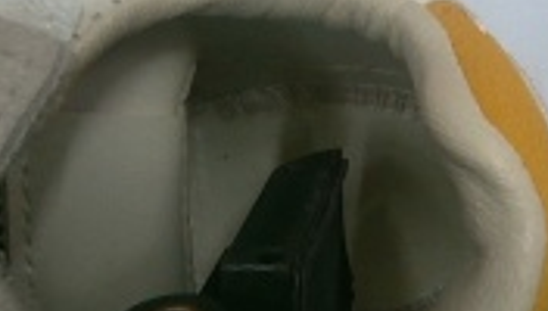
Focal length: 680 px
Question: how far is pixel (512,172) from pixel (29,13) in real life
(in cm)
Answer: 5.0cm

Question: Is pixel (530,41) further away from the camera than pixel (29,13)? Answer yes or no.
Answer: yes

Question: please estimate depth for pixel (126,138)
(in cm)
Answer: Looks like 8.9cm.

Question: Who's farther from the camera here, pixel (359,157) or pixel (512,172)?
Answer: Pixel (359,157), by depth.

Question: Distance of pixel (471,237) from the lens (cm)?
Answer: That's 6.2cm.

